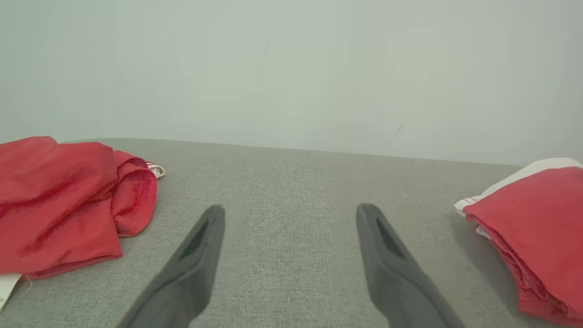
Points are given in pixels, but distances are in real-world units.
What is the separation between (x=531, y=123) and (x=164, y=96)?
2.355 ft

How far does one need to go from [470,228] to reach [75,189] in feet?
1.168

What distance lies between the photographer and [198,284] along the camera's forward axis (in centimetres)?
7.9

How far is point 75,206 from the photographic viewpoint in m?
0.245

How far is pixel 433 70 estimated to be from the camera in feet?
2.059

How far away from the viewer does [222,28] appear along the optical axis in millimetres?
589

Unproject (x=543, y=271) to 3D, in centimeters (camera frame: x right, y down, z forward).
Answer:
(18.3, 7.8, 22.9)

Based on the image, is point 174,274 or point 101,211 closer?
point 174,274

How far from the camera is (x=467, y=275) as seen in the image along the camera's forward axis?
0.862 ft

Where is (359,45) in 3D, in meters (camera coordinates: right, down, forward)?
(0.119, -0.206, 0.607)

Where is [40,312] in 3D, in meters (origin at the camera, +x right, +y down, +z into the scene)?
(-0.168, 0.098, 0.201)

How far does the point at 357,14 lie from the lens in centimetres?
59.0

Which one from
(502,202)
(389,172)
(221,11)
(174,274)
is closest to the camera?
(174,274)

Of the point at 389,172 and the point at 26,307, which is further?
the point at 389,172

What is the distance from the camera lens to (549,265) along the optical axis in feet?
0.769

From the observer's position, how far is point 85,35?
580 millimetres

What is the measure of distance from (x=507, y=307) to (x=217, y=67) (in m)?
0.553

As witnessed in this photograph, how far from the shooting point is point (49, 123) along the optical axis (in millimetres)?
632

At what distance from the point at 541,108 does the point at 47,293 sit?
0.824 m

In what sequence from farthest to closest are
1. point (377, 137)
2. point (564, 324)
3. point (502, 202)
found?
point (377, 137) → point (502, 202) → point (564, 324)

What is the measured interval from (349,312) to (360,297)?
0.017 metres

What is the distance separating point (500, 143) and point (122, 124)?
756mm

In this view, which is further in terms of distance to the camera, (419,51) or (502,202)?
(419,51)
